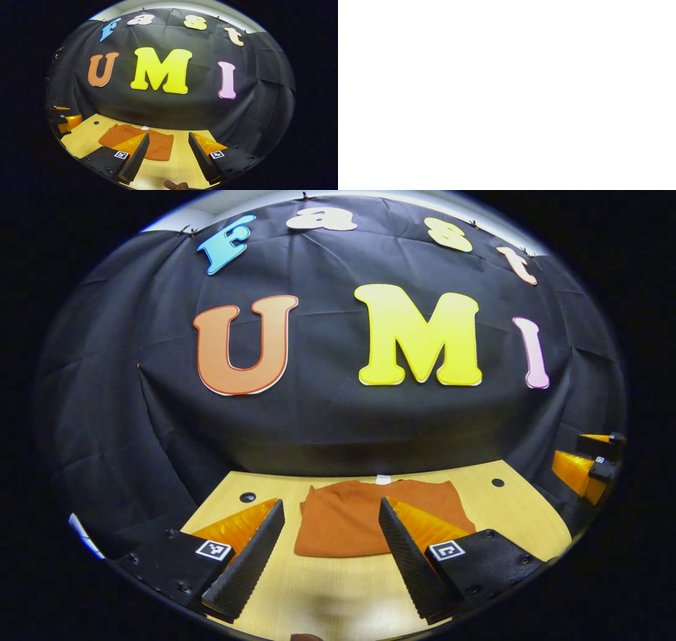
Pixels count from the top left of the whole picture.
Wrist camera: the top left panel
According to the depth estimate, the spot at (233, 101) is 57.8 centimetres from the camera.
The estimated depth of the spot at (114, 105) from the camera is 56.9 centimetres.
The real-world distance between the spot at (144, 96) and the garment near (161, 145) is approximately 37.9 centimetres.
